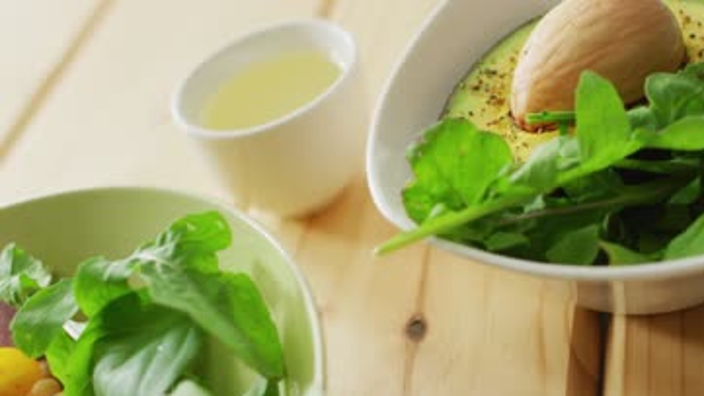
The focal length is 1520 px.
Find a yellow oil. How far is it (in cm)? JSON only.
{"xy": [270, 90], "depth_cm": 42.0}
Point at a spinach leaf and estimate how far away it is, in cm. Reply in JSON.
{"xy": [192, 289], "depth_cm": 33.3}
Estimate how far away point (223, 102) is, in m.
0.417
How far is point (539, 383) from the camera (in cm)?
34.8
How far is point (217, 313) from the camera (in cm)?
32.9
